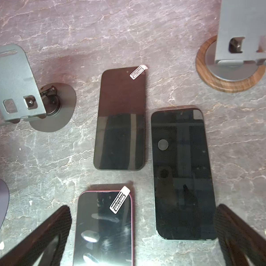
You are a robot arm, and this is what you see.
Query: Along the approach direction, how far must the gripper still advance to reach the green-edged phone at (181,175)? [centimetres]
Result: Around 7.7 cm forward.
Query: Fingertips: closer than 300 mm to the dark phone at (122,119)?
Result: yes
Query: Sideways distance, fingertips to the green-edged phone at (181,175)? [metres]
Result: That's 0.052 m right.
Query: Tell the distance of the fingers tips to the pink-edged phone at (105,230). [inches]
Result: roughly 4.4 in
